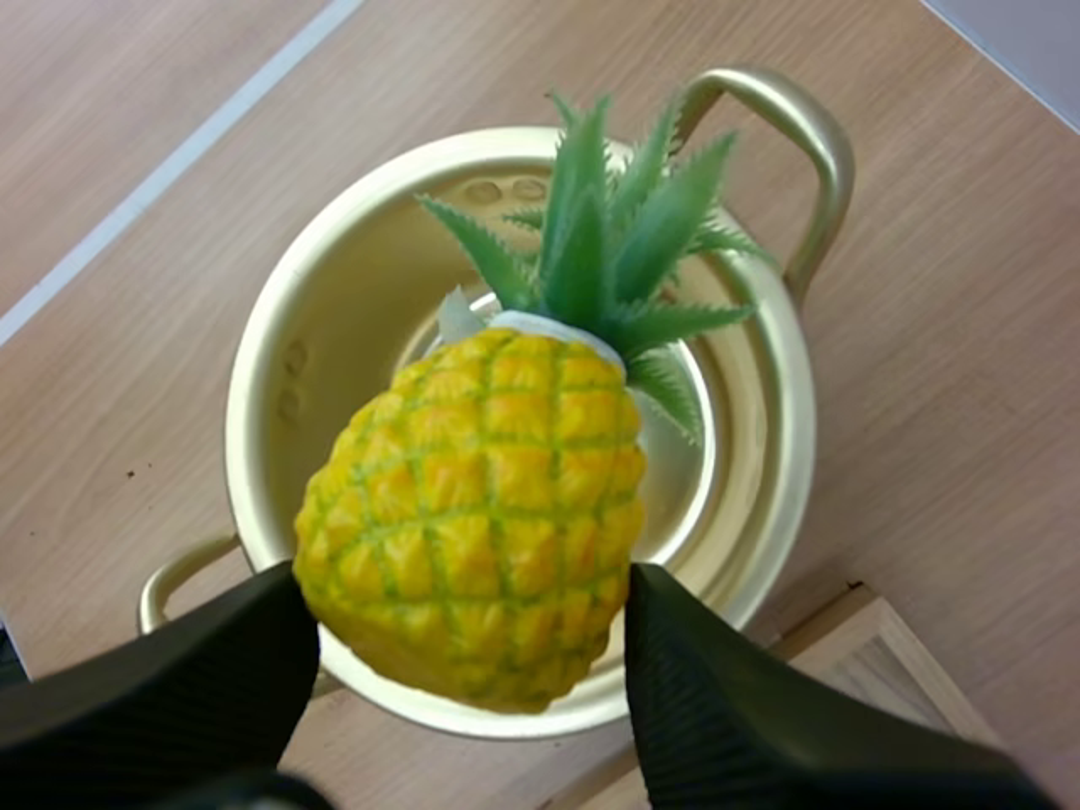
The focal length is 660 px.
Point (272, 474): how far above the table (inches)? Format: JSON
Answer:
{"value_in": 2.5}
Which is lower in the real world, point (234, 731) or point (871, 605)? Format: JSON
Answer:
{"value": "point (871, 605)"}
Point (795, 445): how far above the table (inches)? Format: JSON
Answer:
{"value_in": 2.9}
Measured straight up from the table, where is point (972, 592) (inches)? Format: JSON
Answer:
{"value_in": 0.0}
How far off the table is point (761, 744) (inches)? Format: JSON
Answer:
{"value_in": 6.6}
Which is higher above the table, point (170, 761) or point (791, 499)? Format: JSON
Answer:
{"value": "point (170, 761)"}
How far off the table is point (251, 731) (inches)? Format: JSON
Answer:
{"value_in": 5.7}
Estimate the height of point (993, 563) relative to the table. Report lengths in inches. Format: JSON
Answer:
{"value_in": 0.0}
